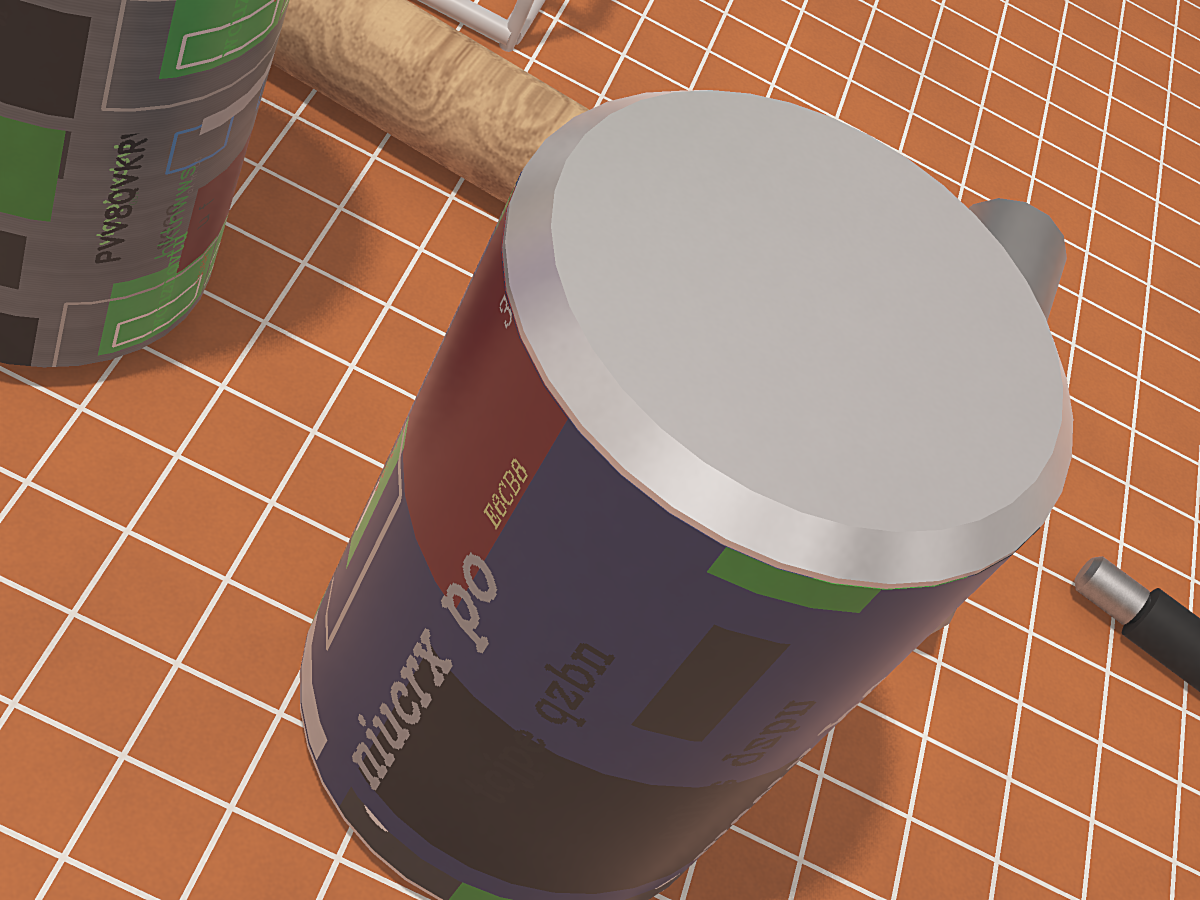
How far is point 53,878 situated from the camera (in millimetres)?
233

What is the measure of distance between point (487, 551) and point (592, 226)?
4.0 cm

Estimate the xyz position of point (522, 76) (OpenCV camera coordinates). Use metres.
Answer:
(-0.015, -0.074, 0.332)

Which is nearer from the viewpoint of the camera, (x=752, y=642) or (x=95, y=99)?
(x=752, y=642)

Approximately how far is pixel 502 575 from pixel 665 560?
0.083 ft

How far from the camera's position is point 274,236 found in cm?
31.8

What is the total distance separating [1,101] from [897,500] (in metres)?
0.135

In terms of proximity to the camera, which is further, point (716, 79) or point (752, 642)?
point (716, 79)

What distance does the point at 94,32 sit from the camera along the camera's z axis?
0.220m

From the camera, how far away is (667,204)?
7.63 inches

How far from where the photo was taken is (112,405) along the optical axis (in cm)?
28.3

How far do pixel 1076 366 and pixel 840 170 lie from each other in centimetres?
19.3

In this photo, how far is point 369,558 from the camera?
227mm

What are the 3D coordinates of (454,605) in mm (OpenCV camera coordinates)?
(-18, 19, 206)

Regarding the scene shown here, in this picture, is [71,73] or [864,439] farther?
[71,73]

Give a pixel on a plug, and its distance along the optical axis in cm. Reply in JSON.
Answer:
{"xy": [1145, 617], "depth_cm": 33.1}

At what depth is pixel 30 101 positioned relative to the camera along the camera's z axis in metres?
0.229

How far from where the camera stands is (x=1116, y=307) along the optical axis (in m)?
0.404
